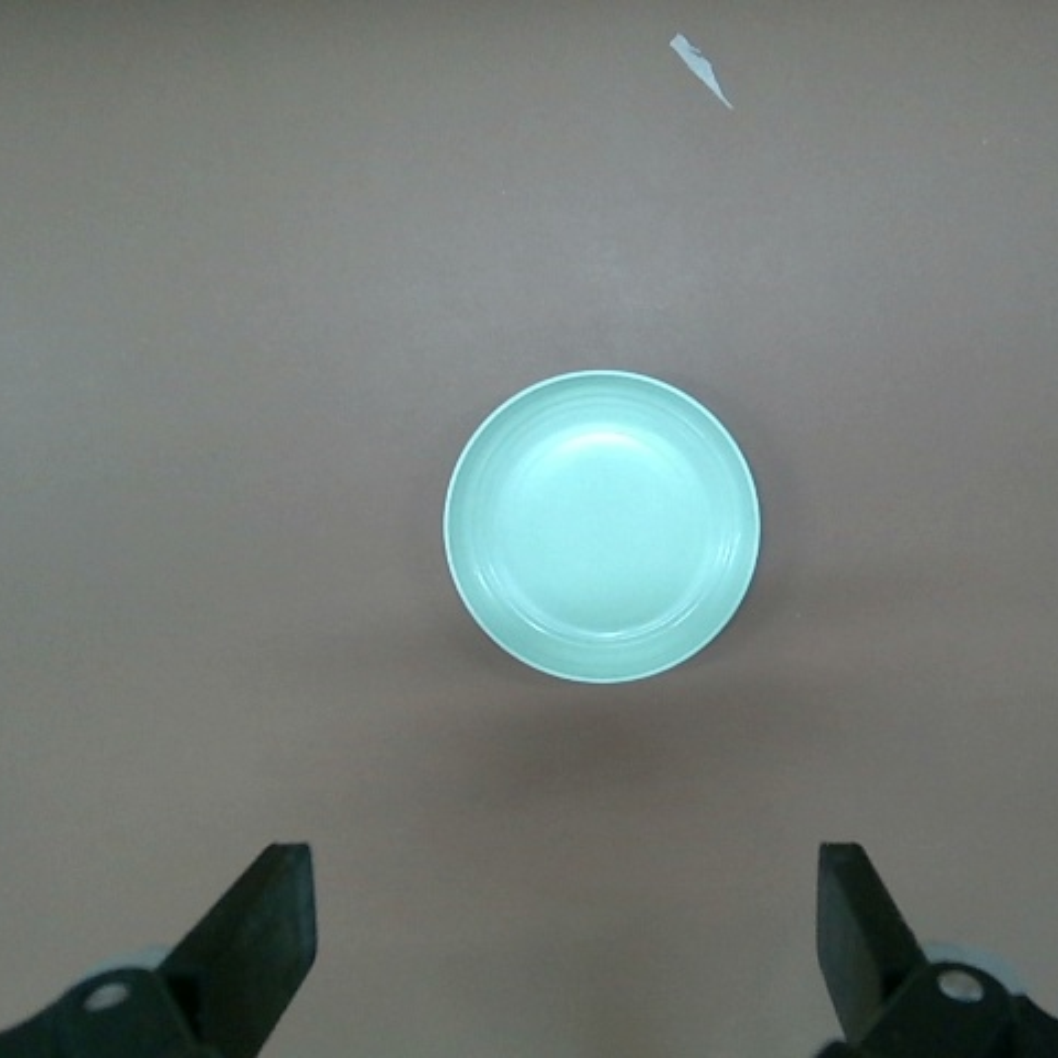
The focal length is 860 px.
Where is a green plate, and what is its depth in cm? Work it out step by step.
Pixel: (602, 527)
Edges: (446, 526), (759, 526)
Apparent span = 759 - 446 = 313 px
Physical span ≈ 19.5 cm
Depth = focal length · physical span / apparent span = 860 · 19.5 / 313 = 53.6 cm
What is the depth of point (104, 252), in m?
0.54
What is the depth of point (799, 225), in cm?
53.5
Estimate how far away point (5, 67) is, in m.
0.52
